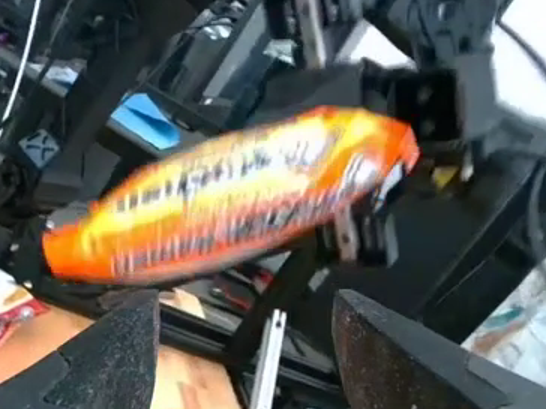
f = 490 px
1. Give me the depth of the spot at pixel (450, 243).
around 108.5 inches
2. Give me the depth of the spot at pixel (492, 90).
around 11.9 inches
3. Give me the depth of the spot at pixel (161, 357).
around 23.7 inches
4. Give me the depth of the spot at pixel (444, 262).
around 108.4 inches
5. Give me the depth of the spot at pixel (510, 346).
around 87.0 inches
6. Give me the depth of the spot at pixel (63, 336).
around 20.3 inches
